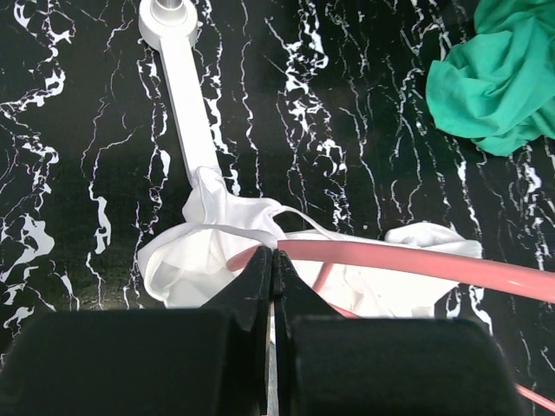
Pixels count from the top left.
estimated depth of the spot at pixel (368, 24):
0.445m
the spot at pixel (280, 175) distance from lens:
0.367m
estimated depth of the spot at pixel (192, 28):
0.342m
camera depth of the spot at pixel (385, 67):
0.438m
